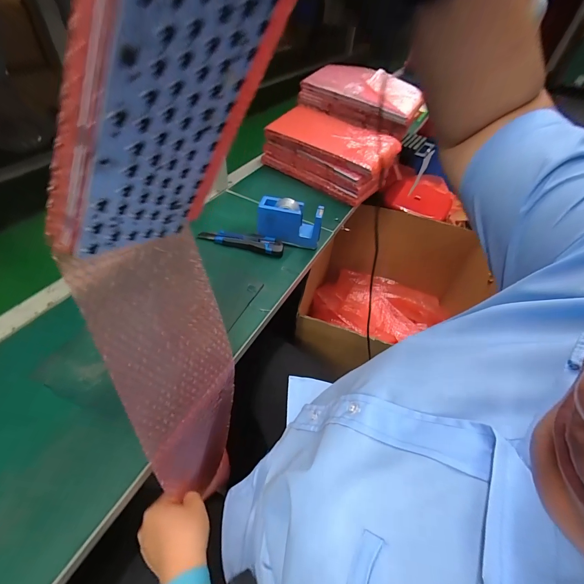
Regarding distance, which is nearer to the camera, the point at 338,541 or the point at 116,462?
the point at 338,541

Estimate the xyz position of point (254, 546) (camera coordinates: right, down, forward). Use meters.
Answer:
(-0.046, 0.311, 0.371)

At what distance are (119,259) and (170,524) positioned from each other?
0.33 m

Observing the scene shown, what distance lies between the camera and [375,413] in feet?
0.77

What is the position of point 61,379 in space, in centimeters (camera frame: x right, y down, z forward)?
(-31.3, 11.9, 41.3)

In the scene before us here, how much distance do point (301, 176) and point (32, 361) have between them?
689 millimetres

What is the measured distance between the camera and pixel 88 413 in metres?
0.41

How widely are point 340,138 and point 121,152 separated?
0.68 m

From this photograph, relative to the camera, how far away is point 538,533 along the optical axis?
0.14 m

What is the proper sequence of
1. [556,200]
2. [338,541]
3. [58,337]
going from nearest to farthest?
[338,541]
[556,200]
[58,337]

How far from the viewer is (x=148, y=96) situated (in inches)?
7.87

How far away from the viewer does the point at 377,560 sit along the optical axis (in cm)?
16.5

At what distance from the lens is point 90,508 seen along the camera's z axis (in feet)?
1.21

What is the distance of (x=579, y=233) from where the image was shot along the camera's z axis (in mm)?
230

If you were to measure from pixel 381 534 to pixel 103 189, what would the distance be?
0.964 ft

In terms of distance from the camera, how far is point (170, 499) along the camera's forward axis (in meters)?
0.40

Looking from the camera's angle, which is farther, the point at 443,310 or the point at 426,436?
the point at 443,310

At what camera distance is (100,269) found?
299 mm

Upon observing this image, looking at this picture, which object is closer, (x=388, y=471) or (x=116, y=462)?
(x=388, y=471)

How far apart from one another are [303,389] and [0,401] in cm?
43.8

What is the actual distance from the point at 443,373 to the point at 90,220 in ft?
0.99

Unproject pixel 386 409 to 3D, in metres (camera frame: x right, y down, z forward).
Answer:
(0.072, 0.090, 0.232)

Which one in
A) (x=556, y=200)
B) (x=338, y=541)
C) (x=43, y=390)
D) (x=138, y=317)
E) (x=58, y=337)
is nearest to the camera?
(x=338, y=541)
